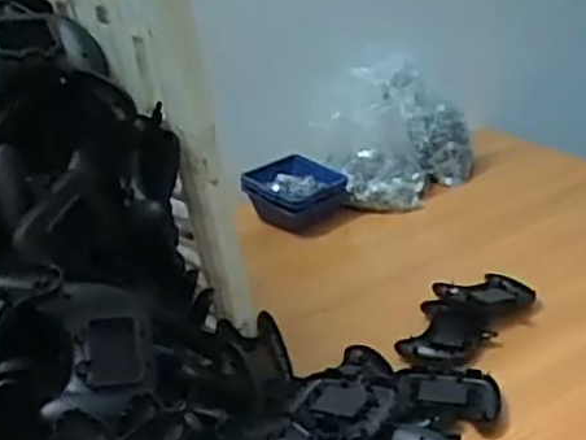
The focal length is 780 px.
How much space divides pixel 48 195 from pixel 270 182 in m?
0.585

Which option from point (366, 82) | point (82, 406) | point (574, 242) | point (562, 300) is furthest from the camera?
point (366, 82)

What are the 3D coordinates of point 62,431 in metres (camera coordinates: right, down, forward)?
(-0.167, 0.155, 0.588)

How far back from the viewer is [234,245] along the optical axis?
82.6 centimetres

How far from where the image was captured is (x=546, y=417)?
30.40 inches

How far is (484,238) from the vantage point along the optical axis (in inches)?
45.22

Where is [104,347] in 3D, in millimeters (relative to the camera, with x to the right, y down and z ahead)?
(-147, 101, 631)

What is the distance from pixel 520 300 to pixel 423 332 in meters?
0.132

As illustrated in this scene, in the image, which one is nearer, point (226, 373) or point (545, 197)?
point (226, 373)

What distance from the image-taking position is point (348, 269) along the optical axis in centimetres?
108.0

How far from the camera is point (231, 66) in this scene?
44.89 inches

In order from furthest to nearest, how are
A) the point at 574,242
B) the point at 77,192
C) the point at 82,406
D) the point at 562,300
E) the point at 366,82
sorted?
the point at 366,82
the point at 574,242
the point at 562,300
the point at 77,192
the point at 82,406

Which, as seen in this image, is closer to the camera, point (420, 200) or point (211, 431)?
point (211, 431)

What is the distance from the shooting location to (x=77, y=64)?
2.476 feet

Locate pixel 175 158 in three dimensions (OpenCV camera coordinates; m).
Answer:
(-0.113, -0.059, 0.779)

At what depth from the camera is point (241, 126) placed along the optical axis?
1.246 metres

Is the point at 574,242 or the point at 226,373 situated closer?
the point at 226,373

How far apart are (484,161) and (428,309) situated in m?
0.437

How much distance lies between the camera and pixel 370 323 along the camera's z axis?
98.0cm

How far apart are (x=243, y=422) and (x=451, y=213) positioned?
0.656 metres

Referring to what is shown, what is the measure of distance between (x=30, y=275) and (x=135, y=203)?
0.449 ft

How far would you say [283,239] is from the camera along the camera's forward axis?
1193 millimetres

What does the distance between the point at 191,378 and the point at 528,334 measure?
0.436 m
